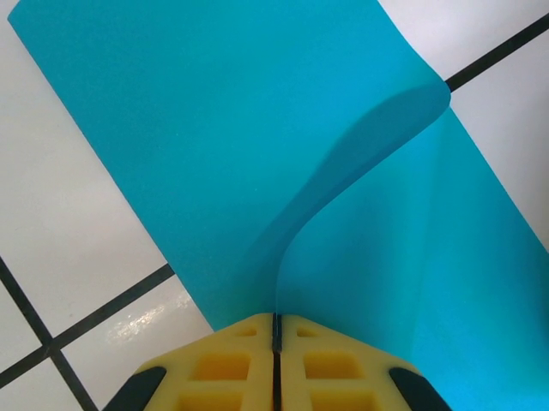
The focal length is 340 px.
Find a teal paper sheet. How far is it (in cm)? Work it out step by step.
Location: (283, 145)
Edge pixels: (177, 274), (449, 94)
Size in the image = √((449 − 177)² + (274 − 94)²) = 326 px
True size ≈ 9.7 cm
Distance = focal length × true size / size in the image = 340 × 9.7 / 326 = 10.1 cm
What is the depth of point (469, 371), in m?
0.098
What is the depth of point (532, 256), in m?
0.098
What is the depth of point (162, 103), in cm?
10.2
